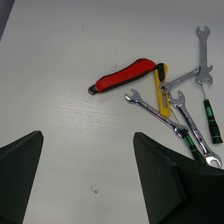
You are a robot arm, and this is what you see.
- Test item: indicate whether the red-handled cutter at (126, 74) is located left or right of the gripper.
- Right
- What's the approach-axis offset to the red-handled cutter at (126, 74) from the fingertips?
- Roughly 23.8 cm
